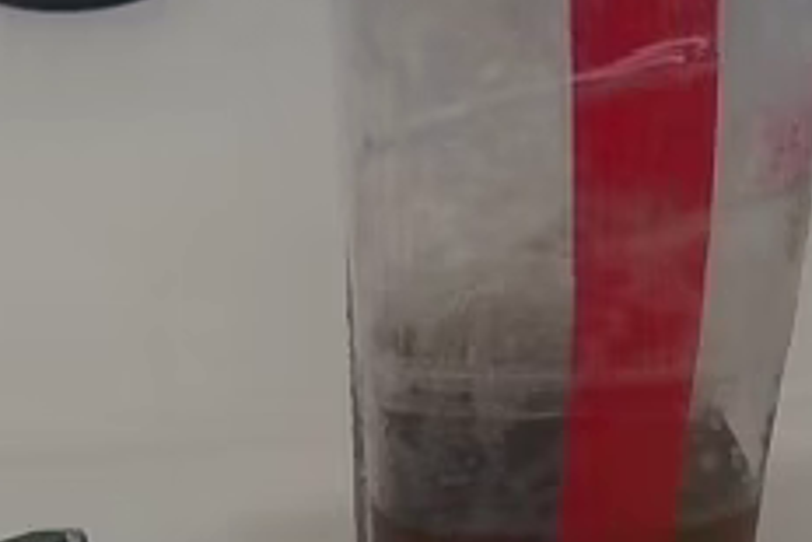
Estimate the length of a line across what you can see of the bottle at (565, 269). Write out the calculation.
Physical span: about 4.3 cm
Edges: (351, 269), (799, 269)
Span in pixels = 799 - 351 = 448 px
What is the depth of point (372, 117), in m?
0.122
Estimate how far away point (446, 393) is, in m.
0.134
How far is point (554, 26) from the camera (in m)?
0.117
